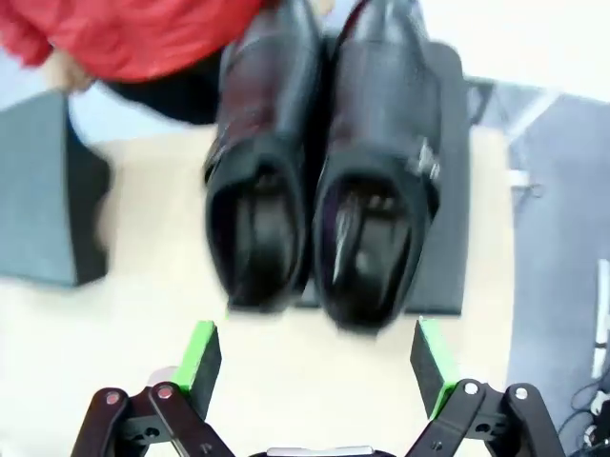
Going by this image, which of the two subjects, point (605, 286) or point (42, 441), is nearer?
point (42, 441)

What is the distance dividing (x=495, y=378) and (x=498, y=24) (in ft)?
1.519

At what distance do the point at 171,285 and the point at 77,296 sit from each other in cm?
16.3

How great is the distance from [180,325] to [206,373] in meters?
0.283

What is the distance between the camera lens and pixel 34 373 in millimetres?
403

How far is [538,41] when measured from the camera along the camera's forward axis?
36.0cm

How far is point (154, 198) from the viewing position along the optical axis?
39.6cm

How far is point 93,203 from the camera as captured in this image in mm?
370

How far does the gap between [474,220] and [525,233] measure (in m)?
1.009

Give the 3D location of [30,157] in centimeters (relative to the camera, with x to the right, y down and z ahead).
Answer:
(-34.1, -9.5, 31.8)

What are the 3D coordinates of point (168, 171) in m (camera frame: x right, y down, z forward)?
(-0.174, -0.078, 0.398)

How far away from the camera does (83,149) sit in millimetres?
342

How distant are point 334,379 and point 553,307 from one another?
1.184m

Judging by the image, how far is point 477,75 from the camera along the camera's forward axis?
0.368 meters

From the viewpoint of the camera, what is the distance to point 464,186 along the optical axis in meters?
0.264

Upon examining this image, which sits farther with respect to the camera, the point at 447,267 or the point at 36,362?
the point at 36,362

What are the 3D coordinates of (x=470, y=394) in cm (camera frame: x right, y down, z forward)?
(5.2, 5.2, 9.6)

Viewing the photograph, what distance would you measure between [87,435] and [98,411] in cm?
1.0

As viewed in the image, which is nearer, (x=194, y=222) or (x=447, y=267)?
(x=447, y=267)

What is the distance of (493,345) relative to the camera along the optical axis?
1.091 feet

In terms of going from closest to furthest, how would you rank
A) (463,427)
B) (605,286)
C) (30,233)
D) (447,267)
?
(463,427) < (447,267) < (30,233) < (605,286)

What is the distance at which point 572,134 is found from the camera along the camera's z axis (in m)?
1.141

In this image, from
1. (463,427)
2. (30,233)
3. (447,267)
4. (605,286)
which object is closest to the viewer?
(463,427)
